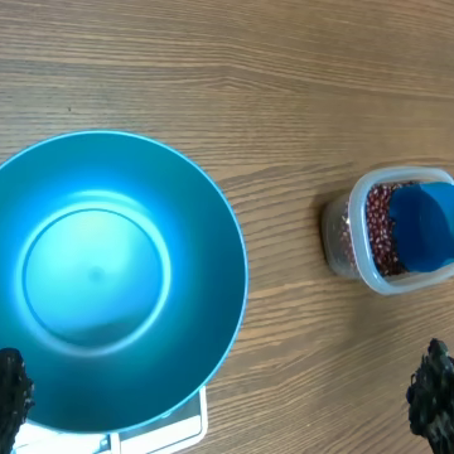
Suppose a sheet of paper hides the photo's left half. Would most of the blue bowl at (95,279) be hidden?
Yes.
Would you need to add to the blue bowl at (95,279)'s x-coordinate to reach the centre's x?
Yes.
